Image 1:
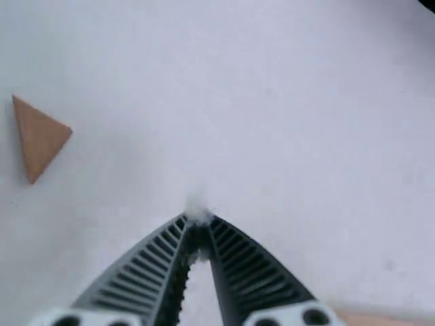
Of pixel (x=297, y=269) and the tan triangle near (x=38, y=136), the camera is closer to the tan triangle near (x=38, y=136).
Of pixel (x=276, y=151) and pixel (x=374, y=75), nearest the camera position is pixel (x=276, y=151).
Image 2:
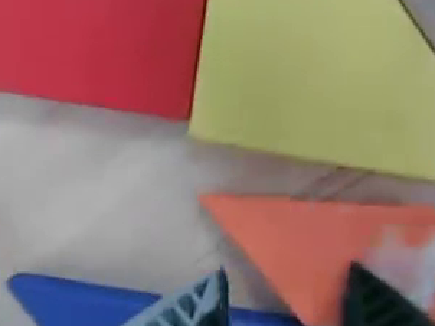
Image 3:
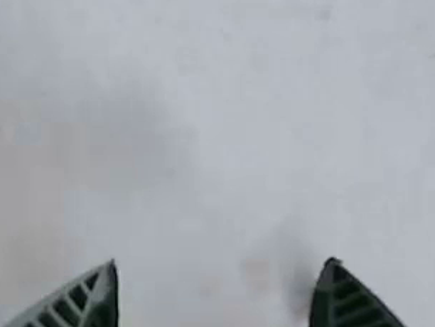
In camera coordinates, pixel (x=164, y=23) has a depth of 17.6cm.
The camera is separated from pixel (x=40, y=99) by 16.2cm.
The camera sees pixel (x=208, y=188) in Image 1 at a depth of 18.5cm.
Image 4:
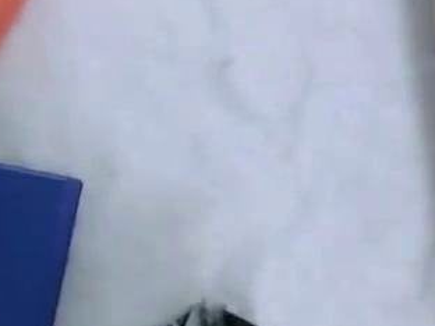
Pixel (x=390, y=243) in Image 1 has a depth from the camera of 20.6cm.
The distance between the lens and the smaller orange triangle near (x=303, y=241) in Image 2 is 13.4cm.
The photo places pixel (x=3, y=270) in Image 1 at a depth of 15.0cm.
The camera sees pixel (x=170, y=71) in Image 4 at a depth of 15.0cm.
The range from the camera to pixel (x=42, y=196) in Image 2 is 14.8cm.
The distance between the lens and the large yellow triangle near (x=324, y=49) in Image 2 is 13.2cm.
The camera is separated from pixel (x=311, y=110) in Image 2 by 13.3cm.
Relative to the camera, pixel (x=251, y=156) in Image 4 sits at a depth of 14.4cm.
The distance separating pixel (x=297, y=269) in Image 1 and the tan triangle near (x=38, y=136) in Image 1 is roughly 16.4cm.
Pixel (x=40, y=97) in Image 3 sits 16.3cm from the camera.
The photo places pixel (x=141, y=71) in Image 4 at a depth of 15.1cm.
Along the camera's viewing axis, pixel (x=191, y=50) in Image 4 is 14.9cm out.
